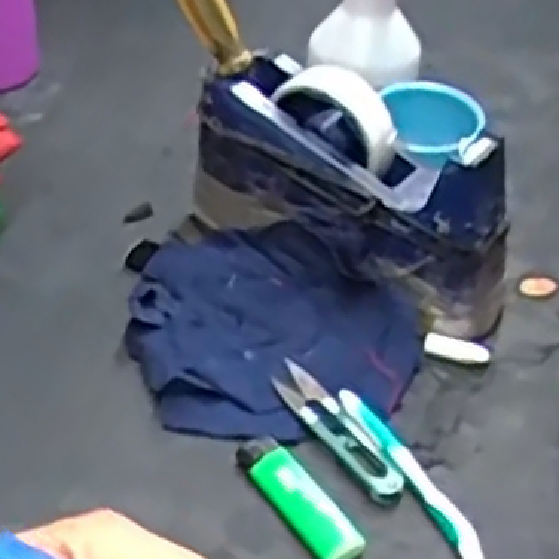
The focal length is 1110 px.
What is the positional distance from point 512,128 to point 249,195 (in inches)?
10.85

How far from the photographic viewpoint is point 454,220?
2.004 feet

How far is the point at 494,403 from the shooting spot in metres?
0.617

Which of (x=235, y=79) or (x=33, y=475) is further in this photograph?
(x=235, y=79)

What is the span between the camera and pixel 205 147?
689 millimetres

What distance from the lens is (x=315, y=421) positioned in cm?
59.7

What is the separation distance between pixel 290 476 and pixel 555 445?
14.5cm

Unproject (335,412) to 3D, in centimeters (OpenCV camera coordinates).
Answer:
(3.0, 7.1, 60.2)

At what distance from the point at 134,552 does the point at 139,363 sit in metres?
0.299

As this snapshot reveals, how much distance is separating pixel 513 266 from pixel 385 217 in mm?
121

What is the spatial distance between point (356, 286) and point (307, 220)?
0.160 ft

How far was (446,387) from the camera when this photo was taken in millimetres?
631

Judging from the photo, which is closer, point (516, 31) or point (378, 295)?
point (378, 295)

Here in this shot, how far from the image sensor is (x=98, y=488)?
21.96 inches

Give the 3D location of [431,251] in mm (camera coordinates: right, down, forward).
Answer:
(85, -16, 624)

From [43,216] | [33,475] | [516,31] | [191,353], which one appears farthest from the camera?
[516,31]

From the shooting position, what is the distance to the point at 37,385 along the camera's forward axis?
62.0 centimetres

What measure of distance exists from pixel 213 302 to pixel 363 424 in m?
0.123

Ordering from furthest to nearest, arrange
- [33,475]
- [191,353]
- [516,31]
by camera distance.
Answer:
[516,31], [191,353], [33,475]

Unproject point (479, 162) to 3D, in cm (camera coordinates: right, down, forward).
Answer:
(11.1, -6.5, 61.7)

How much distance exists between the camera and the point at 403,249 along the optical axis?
631 millimetres

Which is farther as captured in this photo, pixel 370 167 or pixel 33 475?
pixel 370 167

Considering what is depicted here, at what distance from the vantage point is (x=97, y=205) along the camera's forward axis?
74.5cm
